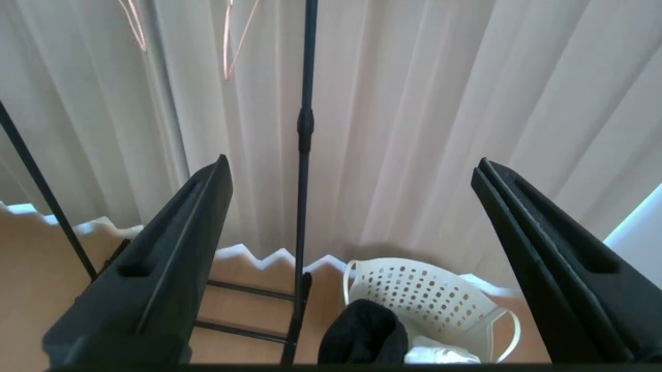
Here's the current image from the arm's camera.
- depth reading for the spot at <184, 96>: 93.7 centimetres.
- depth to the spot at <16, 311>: 115.9 centimetres.
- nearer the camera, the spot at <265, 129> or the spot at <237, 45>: The spot at <237, 45>.
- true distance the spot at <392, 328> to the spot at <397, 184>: 44.8 centimetres.
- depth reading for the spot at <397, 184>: 109.5 centimetres.
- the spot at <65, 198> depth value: 131.8 centimetres.
